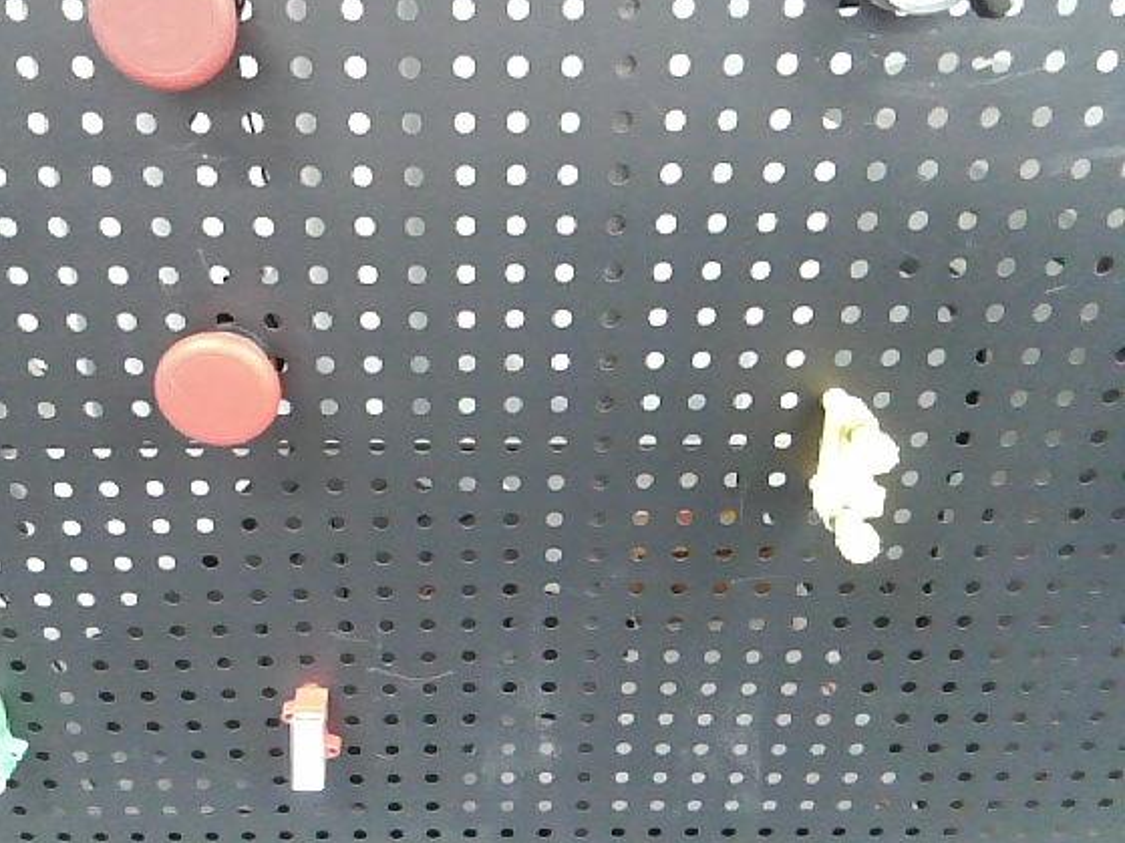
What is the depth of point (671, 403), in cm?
33.9
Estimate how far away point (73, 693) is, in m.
0.393
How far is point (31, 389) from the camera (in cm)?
33.5
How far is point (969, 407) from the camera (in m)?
0.345
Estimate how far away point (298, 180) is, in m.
0.305
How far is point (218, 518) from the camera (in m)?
0.356
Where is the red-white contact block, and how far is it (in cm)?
(312, 743), 38.3 cm
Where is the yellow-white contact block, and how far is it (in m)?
(856, 451), 0.309 m
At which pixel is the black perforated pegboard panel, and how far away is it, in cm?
(320, 427), 34.2 cm
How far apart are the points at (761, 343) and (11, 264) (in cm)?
24.5
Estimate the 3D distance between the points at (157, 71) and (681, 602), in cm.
25.6
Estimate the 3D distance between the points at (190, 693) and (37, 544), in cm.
8.4
